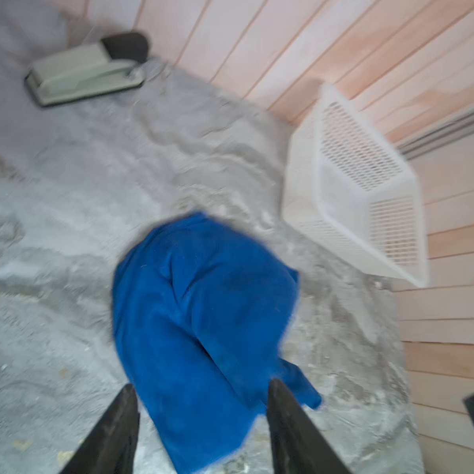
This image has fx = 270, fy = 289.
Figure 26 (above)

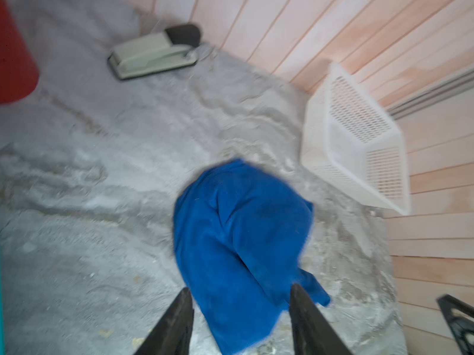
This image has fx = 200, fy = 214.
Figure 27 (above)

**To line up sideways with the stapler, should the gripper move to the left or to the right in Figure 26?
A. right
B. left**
B.

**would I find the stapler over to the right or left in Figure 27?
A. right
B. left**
B.

